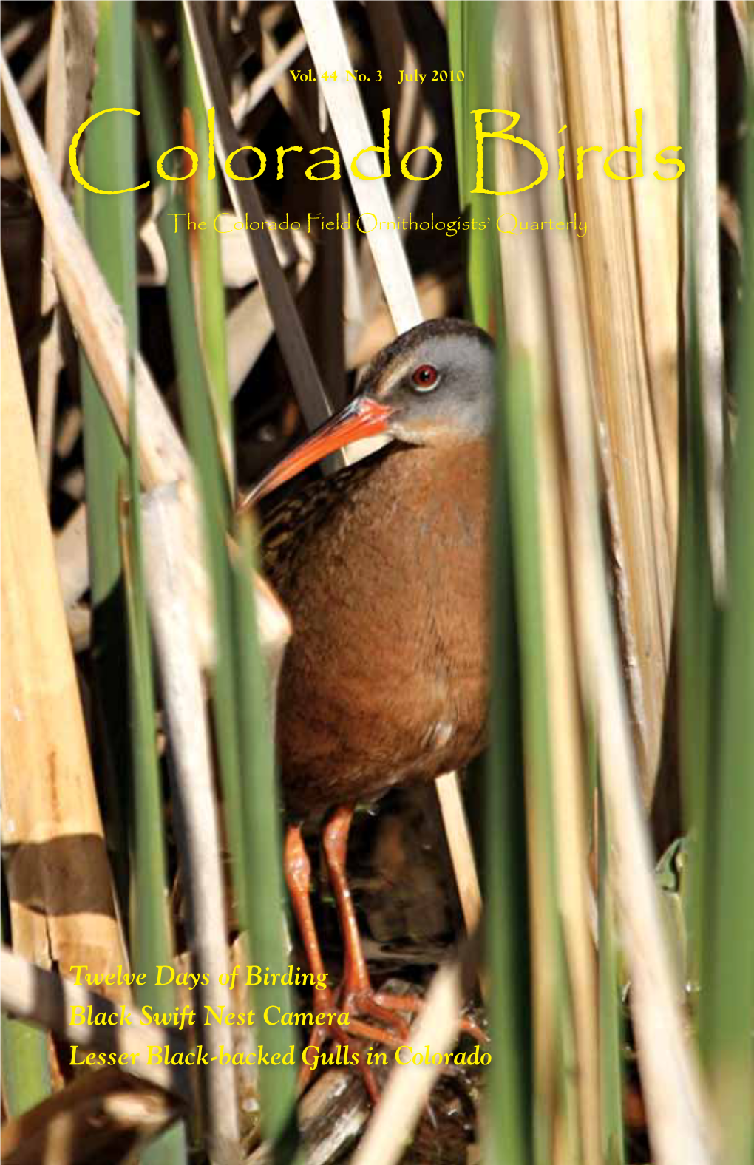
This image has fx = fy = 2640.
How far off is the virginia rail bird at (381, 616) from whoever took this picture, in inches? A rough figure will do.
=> 22 in
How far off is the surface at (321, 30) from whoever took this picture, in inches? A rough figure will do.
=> 21 in
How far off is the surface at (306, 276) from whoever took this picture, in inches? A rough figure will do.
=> 26 in
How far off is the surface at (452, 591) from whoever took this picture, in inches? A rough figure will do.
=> 22 in
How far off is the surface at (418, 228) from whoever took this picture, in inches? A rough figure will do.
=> 26 in
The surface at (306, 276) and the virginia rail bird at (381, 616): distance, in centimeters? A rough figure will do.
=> 13 cm
